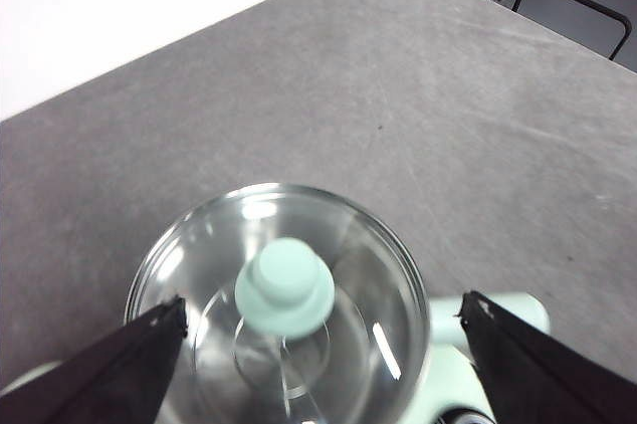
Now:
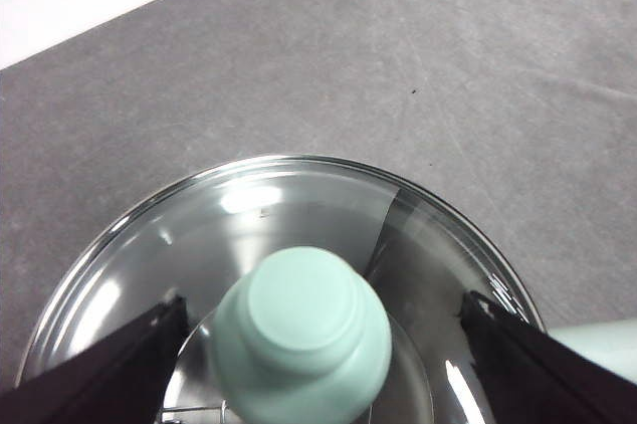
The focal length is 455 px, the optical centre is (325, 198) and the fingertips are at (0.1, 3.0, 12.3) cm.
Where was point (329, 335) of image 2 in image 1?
[300, 281]
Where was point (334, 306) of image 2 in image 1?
[303, 267]
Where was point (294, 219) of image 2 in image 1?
[284, 225]
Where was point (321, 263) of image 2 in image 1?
[297, 246]
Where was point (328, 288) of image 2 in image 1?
[300, 258]
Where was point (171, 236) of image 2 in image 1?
[212, 230]
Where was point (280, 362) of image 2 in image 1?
[276, 294]
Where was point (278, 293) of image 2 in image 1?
[275, 260]
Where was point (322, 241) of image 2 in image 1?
[300, 238]
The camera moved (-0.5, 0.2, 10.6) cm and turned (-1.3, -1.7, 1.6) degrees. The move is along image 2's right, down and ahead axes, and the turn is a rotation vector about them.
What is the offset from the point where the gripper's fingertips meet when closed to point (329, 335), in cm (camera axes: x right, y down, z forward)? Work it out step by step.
Same point in image 1: (300, 281)
Lens distortion: small
With the camera's turn undone = (300, 281) rotated by (1.3, 1.7, -1.6) degrees = (316, 271)
Parallax in y = 271 − 335 = -64 px
Pixels from centre = 271 − 198 = 73 px
Depth = (focal length × move down − pixels from centre × move ahead) ÷ parallax = (455 × 0.2 − 73 × 10.6) ÷ (-64) = (91 − 773.8) ÷ (-64) = -682.8 ÷ (-64) = 10.7 cm
Right of the camera = (x − centre x) × depth ÷ focal length = (329 − 325) × 10.7 ÷ 455 = 0.1 cm
Down from the camera = (y − centre y) × depth ÷ focal length = (335 − 198) × 10.7 ÷ 455 = 3.2 cm
Offset = (right, down, depth) − fingertips = (0.1, 3.2, 10.7) − (0.1, 3.0, 12.3) = (0.0, 0.2, -1.6) cm
Would the fingertips close on that exact spot? yes
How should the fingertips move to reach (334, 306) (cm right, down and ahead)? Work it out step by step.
Same point in image 1: (303, 267)
Lens distortion: small
With the camera's turn undone = (303, 267) rotated by (1.3, 1.7, -1.6) degrees = (318, 257)
Parallax in y = 257 − 306 = -49 px
Pixels from centre = 257 − 198 = 59 px
Depth = (focal length × move down − pixels from centre × move ahead) ÷ parallax = (455 × 0.2 − 59 × 10.6) ÷ (-49) = (91 − 625.4) ÷ (-49) = -534.4 ÷ (-49) = 10.9 cm
Right of the camera = (x − centre x) × depth ÷ focal length = (334 − 325) × 10.9 ÷ 455 = 0.2 cm
Down from the camera = (y − centre y) × depth ÷ focal length = (306 − 198) × 10.9 ÷ 455 = 2.6 cm
Offset = (right, down, depth) − fingertips = (0.2, 2.6, 10.9) − (0.1, 3.0, 12.3) = (0.1, -0.4, -1.4) cm
Would the fingertips close on that exact spot? yes
